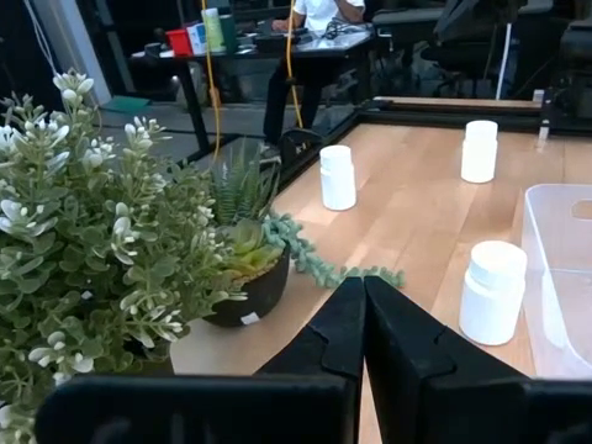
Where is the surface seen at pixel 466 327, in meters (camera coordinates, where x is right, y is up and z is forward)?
(0.129, -0.080, 0.295)

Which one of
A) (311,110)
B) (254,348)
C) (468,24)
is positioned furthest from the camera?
(311,110)

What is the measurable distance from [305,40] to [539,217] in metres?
2.04

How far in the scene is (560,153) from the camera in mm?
546

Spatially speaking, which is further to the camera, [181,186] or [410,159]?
[410,159]

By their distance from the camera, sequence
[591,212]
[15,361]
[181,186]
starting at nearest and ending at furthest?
[15,361]
[181,186]
[591,212]

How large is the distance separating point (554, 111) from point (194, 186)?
2.000 feet

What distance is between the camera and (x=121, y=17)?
13.594 ft

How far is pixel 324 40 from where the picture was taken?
2.06 meters

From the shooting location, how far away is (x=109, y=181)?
0.19 m

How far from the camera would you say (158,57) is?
2428 millimetres

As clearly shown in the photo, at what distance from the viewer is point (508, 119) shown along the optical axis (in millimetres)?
641

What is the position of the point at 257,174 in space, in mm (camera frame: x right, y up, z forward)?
(-33, 40, 343)

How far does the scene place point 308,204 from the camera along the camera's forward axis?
51.1 centimetres

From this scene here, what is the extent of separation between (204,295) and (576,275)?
1.063 ft

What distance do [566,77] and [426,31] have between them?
1.648ft

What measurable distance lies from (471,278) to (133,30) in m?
4.75

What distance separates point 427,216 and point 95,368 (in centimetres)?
37.6

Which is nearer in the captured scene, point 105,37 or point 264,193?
point 264,193

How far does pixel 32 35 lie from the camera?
3.36 m

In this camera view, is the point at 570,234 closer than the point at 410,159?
Yes

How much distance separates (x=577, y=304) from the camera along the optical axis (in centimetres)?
30.8

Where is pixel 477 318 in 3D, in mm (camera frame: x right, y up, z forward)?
(131, -70, 281)
